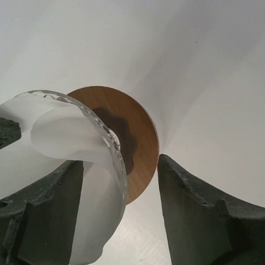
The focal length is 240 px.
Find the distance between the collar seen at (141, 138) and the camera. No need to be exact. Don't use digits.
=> Eighteen centimetres.
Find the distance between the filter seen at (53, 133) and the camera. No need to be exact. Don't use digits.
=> Thirteen centimetres.
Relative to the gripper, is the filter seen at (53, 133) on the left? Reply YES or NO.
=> YES.
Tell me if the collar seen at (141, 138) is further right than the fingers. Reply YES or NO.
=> YES.
